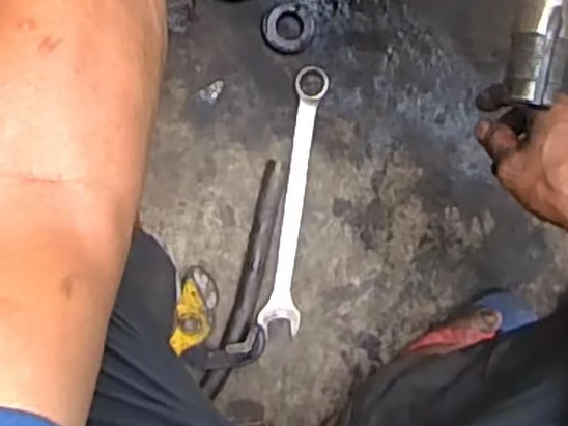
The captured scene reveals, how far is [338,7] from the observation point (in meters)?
0.79

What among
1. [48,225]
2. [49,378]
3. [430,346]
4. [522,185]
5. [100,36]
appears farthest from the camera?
[430,346]

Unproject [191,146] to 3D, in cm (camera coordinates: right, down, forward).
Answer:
(-9.3, -6.7, 78.1)

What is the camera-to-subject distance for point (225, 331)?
792 millimetres

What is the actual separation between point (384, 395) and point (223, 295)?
196 millimetres

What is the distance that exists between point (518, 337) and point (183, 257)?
13.36 inches

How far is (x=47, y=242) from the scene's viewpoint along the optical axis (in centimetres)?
28.5

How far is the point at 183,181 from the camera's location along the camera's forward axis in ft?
2.57

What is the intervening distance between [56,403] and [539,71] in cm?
24.9

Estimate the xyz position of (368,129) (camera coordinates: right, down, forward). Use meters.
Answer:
(0.088, -0.088, 0.809)

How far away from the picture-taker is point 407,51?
0.81m

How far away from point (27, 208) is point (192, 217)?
498 mm

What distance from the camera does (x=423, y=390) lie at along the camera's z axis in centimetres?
68.7

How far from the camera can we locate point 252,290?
0.79 m

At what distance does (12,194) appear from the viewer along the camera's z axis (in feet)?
0.97

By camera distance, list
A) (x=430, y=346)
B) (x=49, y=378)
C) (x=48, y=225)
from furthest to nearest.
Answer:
1. (x=430, y=346)
2. (x=48, y=225)
3. (x=49, y=378)

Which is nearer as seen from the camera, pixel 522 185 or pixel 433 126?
pixel 522 185

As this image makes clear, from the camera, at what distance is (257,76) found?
79.5 cm

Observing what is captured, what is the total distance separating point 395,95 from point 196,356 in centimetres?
33.6

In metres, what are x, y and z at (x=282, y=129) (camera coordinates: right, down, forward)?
(-0.002, -0.086, 0.796)

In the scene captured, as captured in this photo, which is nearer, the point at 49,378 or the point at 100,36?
the point at 49,378

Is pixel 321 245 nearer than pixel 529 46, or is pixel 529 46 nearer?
pixel 529 46

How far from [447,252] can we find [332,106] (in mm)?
199
